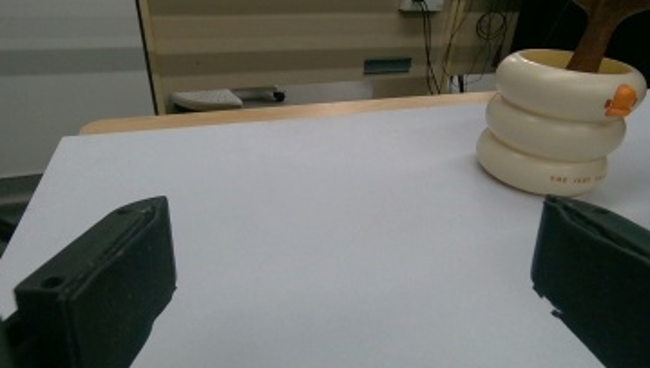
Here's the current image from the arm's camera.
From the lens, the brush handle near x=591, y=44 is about 30.8 cm away.
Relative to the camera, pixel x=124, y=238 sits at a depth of 7.2 cm.
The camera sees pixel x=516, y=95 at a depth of 30.7 cm.
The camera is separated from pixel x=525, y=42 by 143.6 cm.
